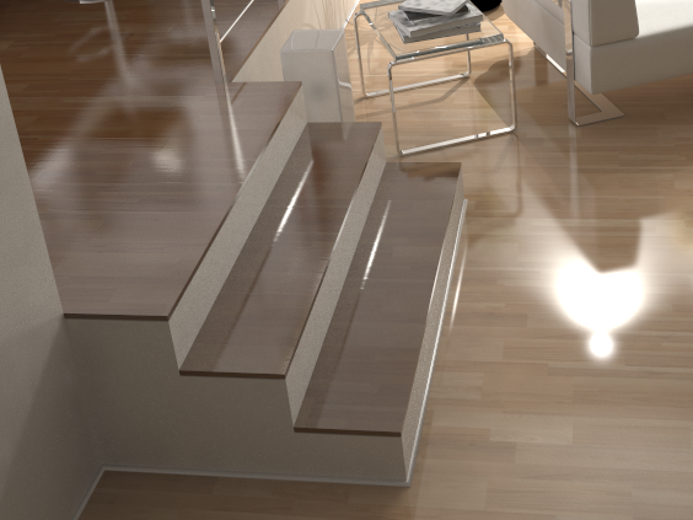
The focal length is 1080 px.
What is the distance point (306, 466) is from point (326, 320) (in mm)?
375

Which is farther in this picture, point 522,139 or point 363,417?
point 522,139

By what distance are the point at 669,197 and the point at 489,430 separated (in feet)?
3.84

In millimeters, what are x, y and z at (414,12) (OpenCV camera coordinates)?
(240, -868, 3763)

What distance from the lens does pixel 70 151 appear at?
3234 millimetres

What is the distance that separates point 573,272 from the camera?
3.21 m

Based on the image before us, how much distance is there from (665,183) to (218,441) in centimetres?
172

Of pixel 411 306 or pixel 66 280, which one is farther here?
pixel 411 306

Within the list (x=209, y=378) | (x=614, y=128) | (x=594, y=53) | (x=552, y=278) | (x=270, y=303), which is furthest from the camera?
(x=614, y=128)

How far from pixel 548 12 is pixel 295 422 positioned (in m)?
2.00

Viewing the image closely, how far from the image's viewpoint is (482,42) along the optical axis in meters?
3.72

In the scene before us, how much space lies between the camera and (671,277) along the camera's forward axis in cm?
313

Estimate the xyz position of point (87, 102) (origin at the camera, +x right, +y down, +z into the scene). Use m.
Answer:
(-0.84, -0.51, 3.51)

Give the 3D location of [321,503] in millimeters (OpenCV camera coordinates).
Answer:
(-53, 535, 2628)

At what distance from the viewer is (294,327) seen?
2.66 metres

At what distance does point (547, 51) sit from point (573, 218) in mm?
876

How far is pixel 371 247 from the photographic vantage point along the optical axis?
3171 millimetres

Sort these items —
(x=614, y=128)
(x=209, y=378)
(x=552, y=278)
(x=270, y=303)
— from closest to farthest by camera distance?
(x=209, y=378), (x=270, y=303), (x=552, y=278), (x=614, y=128)

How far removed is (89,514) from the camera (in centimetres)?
270

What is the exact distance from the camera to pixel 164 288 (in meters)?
2.60

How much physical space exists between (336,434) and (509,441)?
42 cm

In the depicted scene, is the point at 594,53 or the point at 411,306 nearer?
the point at 411,306

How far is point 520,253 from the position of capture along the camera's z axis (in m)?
3.32
